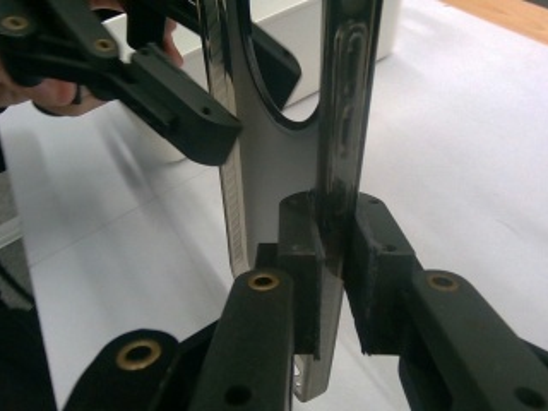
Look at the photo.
the spot at (208, 158) / the glossy dark slab at (350, 103) distance: 5.7 centimeters.
depth reading for the spot at (401, 158): 29.5 centimeters.
nearer the camera, the spot at (7, 365) or the glossy dark slab at (350, 103): The glossy dark slab at (350, 103).
the spot at (488, 211) depth from viewpoint: 25.3 centimeters.
distance between the spot at (29, 209) and the spot at (401, 158): 31.8 centimeters.
camera range to the spot at (29, 209): 33.1 centimeters.
the spot at (488, 211) / the spot at (7, 365) distance: 36.1 centimeters.
